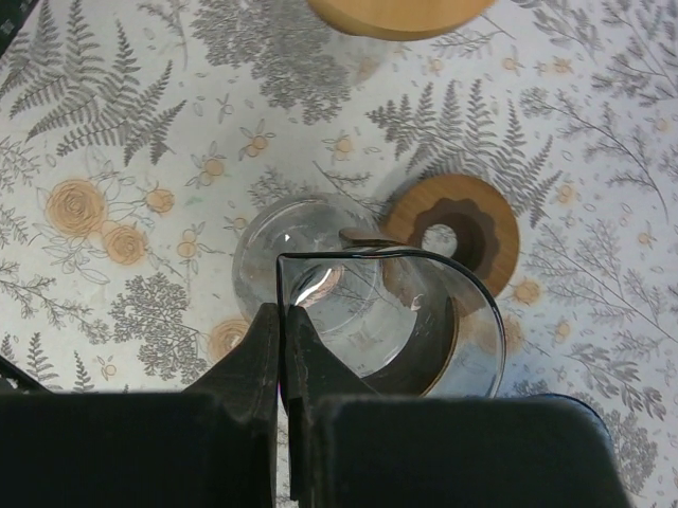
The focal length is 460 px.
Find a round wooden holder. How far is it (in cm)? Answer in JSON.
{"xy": [452, 200], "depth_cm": 31.5}
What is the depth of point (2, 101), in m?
0.30
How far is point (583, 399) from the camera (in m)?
0.37
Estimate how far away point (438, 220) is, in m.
0.33
